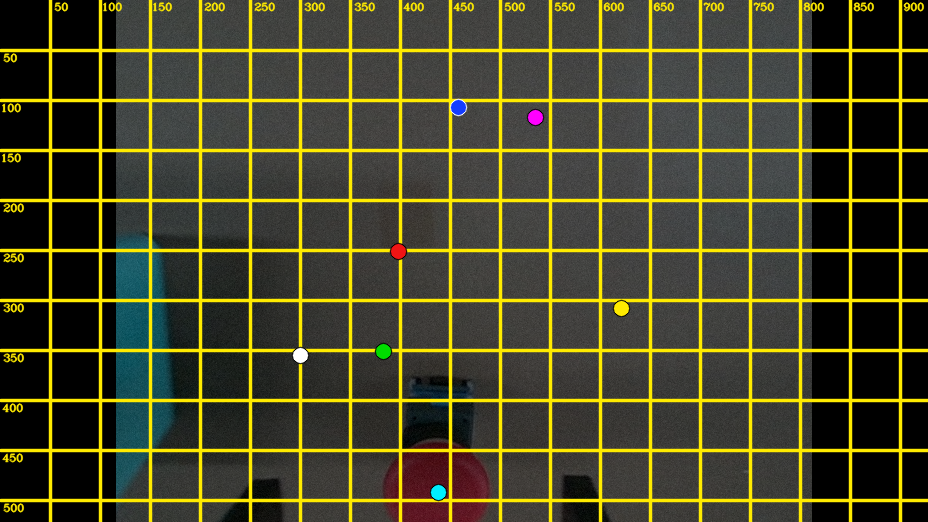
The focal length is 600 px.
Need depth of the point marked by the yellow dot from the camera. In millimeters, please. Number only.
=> 273
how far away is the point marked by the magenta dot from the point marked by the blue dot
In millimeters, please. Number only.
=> 33
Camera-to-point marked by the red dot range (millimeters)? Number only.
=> 266
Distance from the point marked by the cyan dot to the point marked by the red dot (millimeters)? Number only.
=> 106
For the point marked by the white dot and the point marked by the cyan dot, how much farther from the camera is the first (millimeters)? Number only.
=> 66
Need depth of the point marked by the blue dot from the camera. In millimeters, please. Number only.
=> 255
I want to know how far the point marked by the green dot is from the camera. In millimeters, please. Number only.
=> 274
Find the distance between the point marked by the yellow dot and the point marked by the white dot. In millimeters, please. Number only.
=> 149
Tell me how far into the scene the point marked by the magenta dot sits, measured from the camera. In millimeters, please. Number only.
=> 257
